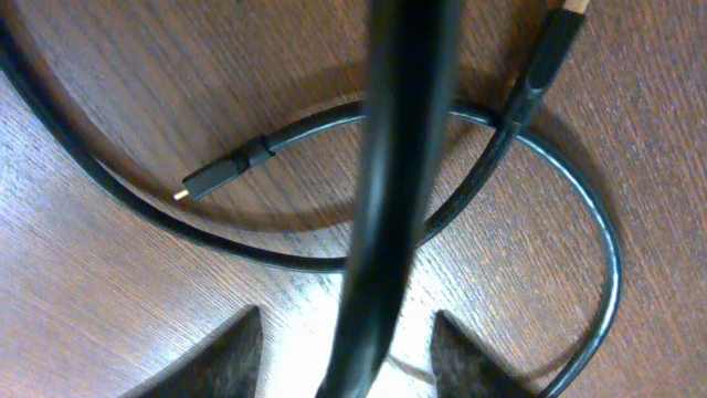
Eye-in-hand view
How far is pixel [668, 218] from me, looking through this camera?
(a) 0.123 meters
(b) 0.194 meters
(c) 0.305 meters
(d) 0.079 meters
a
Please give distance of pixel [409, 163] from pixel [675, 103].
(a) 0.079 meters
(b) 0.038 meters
a
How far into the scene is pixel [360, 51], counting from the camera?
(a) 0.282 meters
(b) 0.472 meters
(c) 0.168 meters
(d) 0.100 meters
d
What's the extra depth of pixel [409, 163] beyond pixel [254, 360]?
0.025 meters
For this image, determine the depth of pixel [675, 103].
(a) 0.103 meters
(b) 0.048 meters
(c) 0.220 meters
a
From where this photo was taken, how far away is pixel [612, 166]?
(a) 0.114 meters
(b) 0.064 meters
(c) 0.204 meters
a
